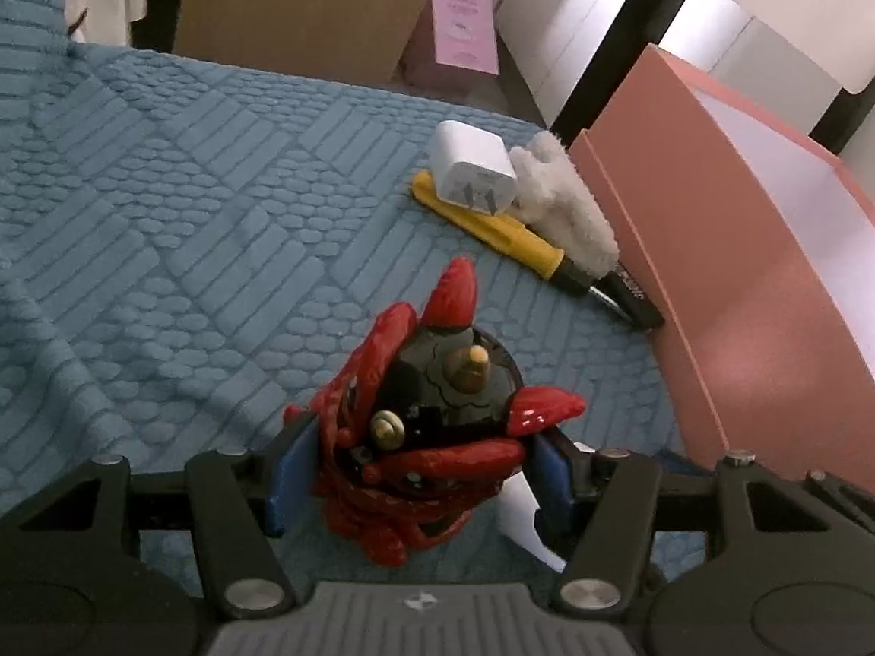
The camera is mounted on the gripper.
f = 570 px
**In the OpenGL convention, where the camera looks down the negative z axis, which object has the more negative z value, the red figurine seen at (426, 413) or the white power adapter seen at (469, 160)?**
the white power adapter

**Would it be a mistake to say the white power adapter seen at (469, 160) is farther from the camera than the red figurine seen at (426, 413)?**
no

